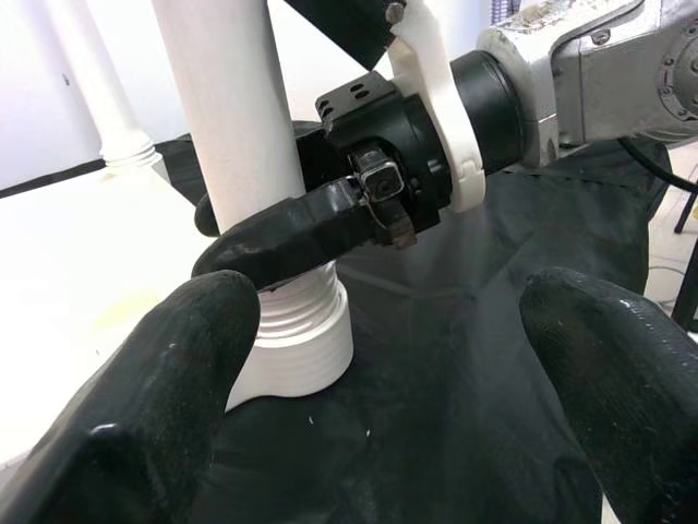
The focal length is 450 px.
Measured from the camera, pixel (242, 318) is 9.0 centimeters away.
Pixel (600, 415) appears at a camera distance of 7.2 centimeters.
How much farther pixel (350, 343) is than pixel (551, 483) from the camera: 5.6 centimeters.
The distance between the camera and pixel (203, 262) comes out to 14.5 centimeters.
The range from the camera to pixel (400, 47) is 12.7 centimeters.
The z-distance from the camera to pixel (259, 464) is 20.6 centimeters.
A straight line from pixel (600, 415) to pixel (242, 318) would be 6.7 centimeters long.
